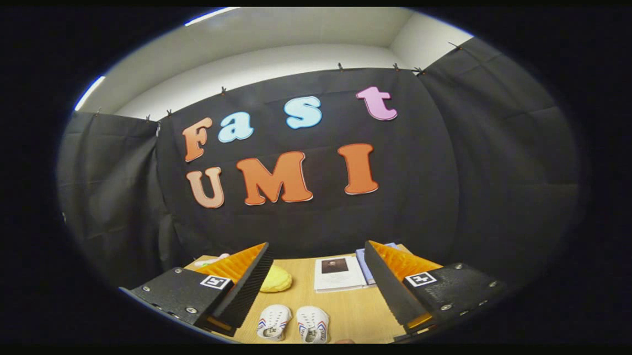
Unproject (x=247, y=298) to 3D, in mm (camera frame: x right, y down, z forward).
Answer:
(-41, 82, 78)

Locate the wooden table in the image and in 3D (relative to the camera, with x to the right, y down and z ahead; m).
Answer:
(313, 299), at (-0.011, 0.486, 0.489)

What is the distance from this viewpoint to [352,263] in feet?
2.298

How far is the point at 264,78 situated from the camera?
1077 millimetres

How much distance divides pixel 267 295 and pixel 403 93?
1.276 m

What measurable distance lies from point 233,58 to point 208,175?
45.24 inches

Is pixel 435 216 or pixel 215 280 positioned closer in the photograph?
pixel 215 280

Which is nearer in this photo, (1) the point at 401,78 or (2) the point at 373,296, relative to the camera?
(2) the point at 373,296

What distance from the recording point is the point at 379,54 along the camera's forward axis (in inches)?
41.32

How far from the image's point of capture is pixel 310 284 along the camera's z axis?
0.597 metres

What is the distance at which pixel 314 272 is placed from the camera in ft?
2.259

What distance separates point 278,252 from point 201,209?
1.829 feet

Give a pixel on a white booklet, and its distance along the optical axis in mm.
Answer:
[338, 273], 631 mm

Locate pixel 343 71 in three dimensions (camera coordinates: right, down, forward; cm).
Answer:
(15.4, -69.2, 84.6)

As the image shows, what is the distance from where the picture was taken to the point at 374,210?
33.39 inches

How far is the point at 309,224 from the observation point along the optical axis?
87.6cm

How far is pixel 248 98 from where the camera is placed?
88.6 centimetres

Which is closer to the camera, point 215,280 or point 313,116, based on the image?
point 215,280

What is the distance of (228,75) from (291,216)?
1.303m
